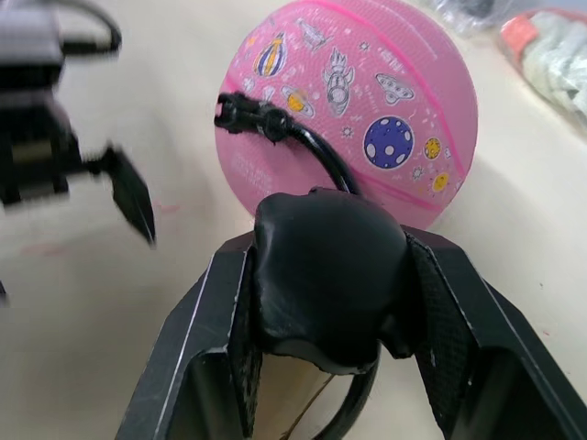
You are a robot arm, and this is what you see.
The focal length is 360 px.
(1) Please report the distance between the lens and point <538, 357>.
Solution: 5.8 centimetres.
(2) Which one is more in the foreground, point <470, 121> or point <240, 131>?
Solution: Point <240, 131>.
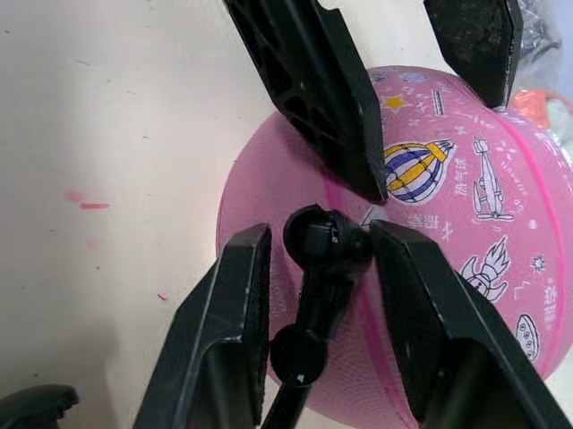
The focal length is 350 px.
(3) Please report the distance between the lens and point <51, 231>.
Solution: 19.7 centimetres.
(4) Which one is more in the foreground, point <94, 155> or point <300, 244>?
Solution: Point <300, 244>.
